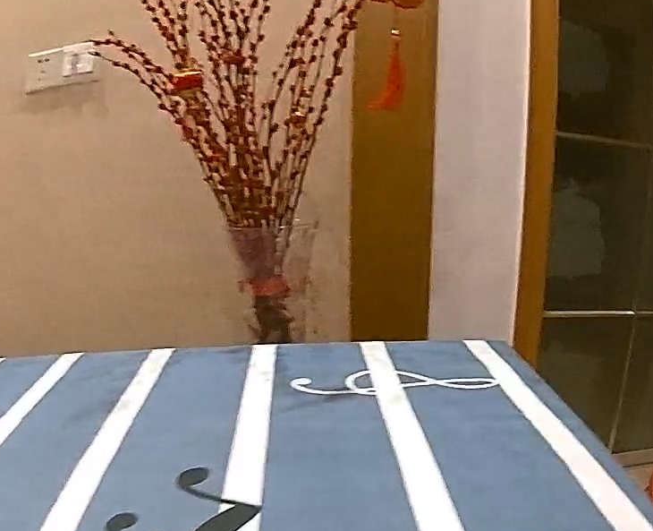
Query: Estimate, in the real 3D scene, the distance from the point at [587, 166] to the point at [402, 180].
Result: Just about 66.6 centimeters.
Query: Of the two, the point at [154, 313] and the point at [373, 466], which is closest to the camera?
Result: Pretty sure it's the point at [373, 466].
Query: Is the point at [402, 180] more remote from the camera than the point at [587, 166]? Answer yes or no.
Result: no
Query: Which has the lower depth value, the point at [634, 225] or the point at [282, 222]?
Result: The point at [282, 222] is in front.
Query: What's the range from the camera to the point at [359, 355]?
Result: Somewhere near 64.0 centimeters.
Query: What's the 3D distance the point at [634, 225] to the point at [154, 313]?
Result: About 132.1 centimeters apart.
